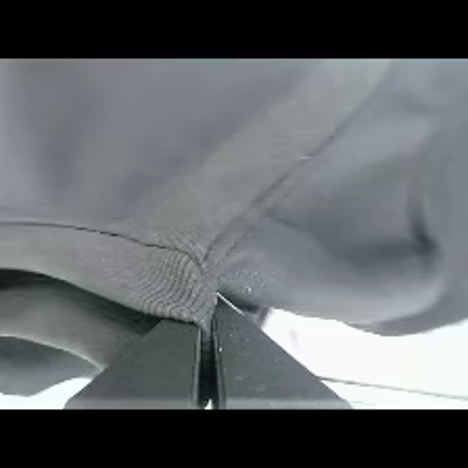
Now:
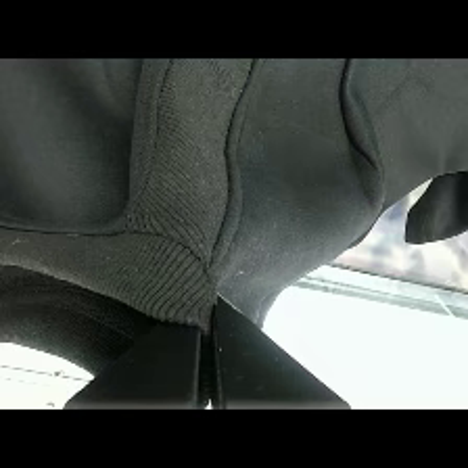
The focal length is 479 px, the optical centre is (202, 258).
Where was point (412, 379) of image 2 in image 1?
out of view
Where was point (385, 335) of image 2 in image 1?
out of view
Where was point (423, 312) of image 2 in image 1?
out of view
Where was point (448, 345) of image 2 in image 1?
out of view
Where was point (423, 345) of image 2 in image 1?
out of view
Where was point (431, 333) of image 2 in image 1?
out of view
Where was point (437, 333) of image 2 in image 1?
out of view
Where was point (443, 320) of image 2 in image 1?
out of view
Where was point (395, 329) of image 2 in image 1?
out of view
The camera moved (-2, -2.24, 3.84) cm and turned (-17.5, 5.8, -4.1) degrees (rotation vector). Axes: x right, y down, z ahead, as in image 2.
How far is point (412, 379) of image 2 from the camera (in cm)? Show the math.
Match in image 1: out of view, so can't triangulate
Depth ≈ 47.6 cm
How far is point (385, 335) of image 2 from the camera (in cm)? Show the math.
Match in image 1: out of view, so can't triangulate
Depth ≈ 45.9 cm
